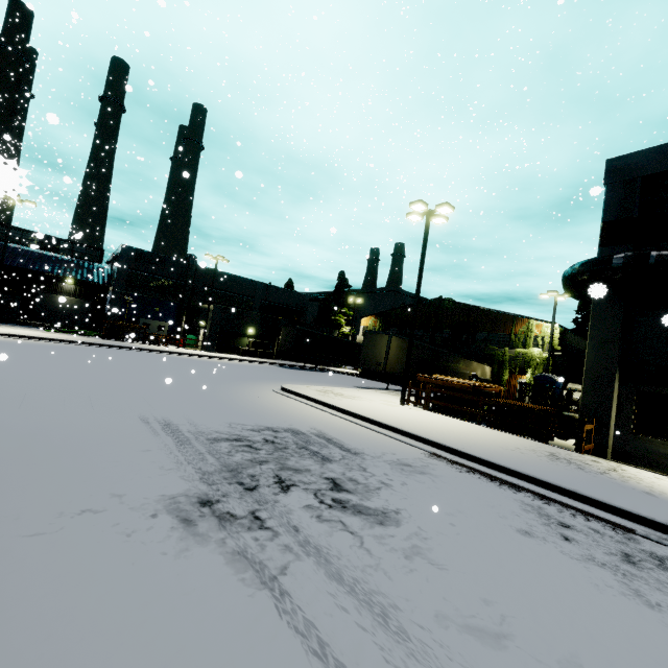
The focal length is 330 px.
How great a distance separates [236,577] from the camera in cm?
336

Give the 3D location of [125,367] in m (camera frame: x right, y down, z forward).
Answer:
(-10.32, 1.68, 16.55)

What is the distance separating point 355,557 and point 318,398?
34.1ft

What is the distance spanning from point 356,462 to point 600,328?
1073 cm

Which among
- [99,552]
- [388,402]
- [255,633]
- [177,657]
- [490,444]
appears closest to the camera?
[177,657]

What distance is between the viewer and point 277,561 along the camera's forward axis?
3705 millimetres

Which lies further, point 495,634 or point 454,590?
point 454,590

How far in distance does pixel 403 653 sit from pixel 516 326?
1304 inches

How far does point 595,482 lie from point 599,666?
6.27 m

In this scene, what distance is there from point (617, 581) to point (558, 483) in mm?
3167

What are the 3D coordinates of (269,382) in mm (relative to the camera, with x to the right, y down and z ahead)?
(-3754, 2838, 19531)

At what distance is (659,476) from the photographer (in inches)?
378

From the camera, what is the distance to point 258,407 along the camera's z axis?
39.1ft

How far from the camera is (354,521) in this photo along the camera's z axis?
15.9ft

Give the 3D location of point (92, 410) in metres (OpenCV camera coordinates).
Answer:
(-6.08, 1.93, 8.41)

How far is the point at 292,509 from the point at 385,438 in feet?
18.8

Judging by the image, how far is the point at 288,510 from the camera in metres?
4.85

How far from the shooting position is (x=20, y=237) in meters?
38.7

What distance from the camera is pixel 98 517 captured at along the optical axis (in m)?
4.01

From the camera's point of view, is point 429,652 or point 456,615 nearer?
point 429,652

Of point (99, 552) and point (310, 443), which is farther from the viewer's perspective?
point (310, 443)

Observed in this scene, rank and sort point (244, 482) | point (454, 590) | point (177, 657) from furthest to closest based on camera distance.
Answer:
point (244, 482)
point (454, 590)
point (177, 657)

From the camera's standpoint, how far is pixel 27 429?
6477mm
